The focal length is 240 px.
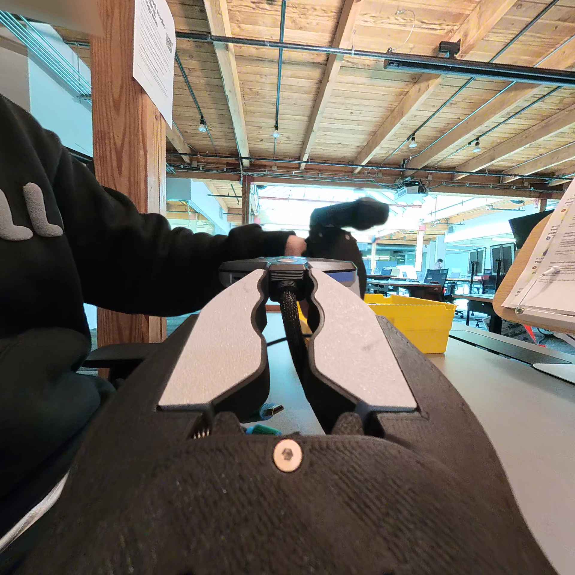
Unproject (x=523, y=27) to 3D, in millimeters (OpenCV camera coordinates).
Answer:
(2418, -2663, 2467)

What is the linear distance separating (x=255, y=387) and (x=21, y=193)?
1.118 ft

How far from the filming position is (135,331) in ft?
2.834

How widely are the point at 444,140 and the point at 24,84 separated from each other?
19.324 feet

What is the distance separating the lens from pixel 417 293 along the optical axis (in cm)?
366.2

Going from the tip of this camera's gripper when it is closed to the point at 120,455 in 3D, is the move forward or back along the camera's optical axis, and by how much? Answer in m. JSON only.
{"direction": "back", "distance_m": 0.091}

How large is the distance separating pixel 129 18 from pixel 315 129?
12.004 ft

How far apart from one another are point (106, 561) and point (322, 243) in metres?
0.298

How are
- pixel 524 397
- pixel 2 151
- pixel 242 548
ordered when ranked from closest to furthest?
pixel 242 548 → pixel 2 151 → pixel 524 397

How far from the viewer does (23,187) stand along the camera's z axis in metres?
0.249

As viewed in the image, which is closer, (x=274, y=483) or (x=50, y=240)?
(x=274, y=483)

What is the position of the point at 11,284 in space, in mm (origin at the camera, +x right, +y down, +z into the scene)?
(-266, -3, 233)

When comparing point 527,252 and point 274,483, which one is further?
point 527,252

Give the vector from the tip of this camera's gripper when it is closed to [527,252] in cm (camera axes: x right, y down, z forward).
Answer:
(46.0, -5.9, 31.9)

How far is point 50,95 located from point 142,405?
418.5cm

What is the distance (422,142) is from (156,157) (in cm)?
544.0

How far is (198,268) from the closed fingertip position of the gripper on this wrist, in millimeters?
287

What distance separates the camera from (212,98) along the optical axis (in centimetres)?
365.7

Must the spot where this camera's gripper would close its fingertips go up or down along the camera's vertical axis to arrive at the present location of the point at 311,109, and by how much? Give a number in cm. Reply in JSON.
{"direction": "up", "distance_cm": 282.4}

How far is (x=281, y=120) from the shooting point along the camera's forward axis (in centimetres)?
412.9

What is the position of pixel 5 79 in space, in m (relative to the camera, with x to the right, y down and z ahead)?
(-2.771, -2.039, 2.368)

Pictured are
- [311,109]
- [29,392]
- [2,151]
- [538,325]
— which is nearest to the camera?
[29,392]

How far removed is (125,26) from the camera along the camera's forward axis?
31.00 inches

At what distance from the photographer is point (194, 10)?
2.399m

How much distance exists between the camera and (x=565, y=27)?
2.457 m

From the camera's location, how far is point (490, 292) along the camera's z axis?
369.8 centimetres

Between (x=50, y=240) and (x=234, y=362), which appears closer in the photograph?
(x=234, y=362)
